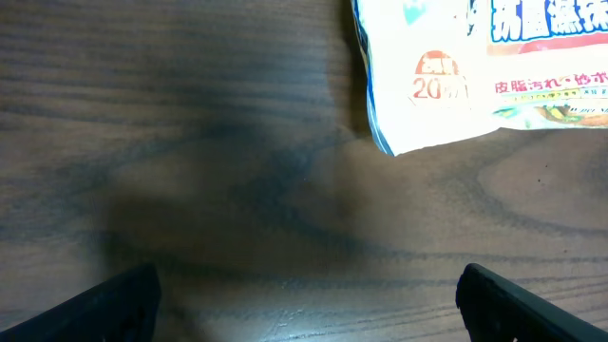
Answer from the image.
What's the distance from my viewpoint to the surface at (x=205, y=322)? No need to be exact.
13 cm

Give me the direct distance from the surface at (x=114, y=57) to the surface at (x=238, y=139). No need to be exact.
7 cm

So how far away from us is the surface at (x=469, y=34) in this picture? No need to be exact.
15 cm

